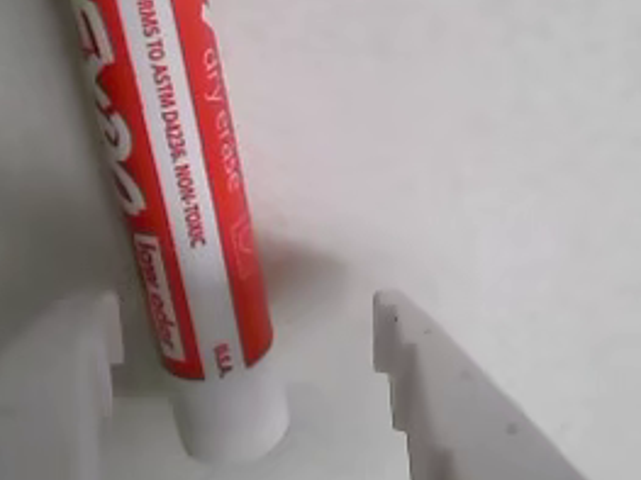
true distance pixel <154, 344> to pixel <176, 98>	1.6 inches
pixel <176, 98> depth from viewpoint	4.4 inches
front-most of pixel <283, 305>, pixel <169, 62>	pixel <169, 62>
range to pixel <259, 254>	5.4 inches
